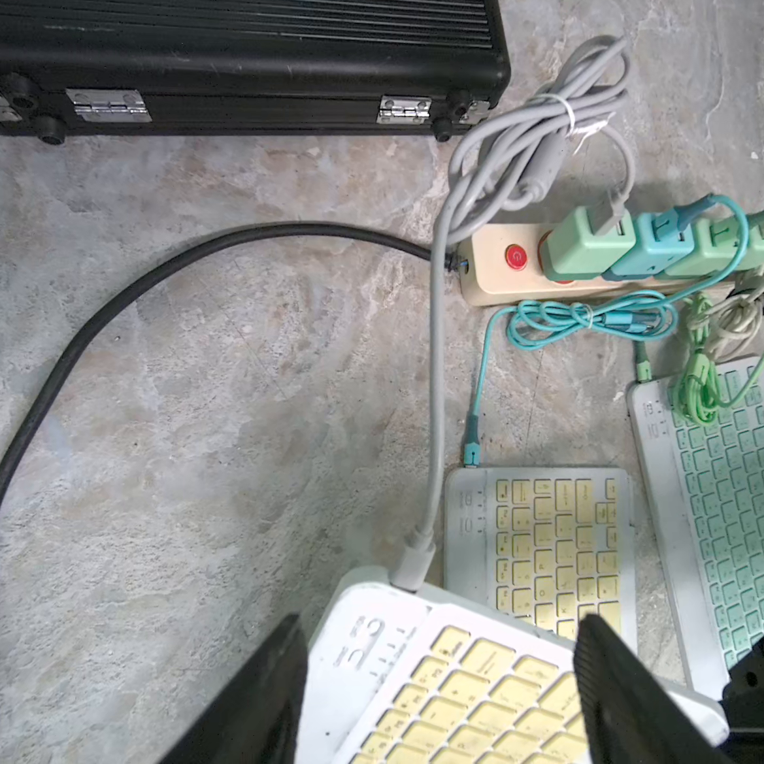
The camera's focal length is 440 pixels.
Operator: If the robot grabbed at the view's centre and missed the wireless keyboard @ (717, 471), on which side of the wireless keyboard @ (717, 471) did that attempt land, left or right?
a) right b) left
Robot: b
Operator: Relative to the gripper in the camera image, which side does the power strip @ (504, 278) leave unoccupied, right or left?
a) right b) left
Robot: b
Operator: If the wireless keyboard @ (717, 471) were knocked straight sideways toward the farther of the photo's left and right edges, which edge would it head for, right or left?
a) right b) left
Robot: b
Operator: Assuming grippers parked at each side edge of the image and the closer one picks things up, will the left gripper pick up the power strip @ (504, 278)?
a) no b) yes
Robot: a
